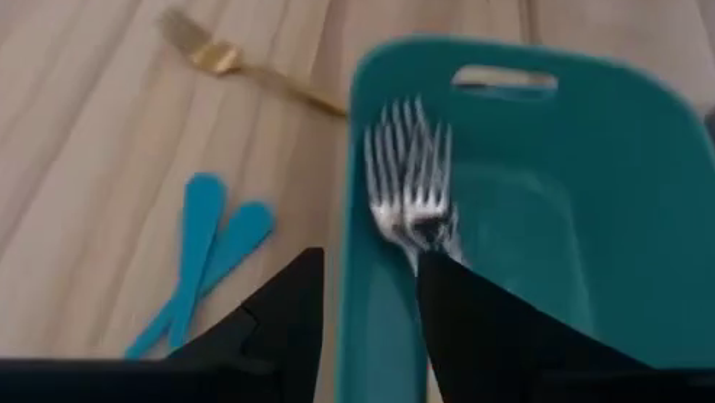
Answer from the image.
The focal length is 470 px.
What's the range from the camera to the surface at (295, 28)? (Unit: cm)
about 29.8 cm
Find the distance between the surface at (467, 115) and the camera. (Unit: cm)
about 23.6 cm
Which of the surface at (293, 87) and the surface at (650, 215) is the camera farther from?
the surface at (293, 87)
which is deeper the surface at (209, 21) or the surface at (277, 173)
the surface at (209, 21)
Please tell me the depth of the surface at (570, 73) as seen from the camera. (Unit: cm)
about 21.5 cm
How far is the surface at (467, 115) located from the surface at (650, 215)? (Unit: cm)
about 9.3 cm
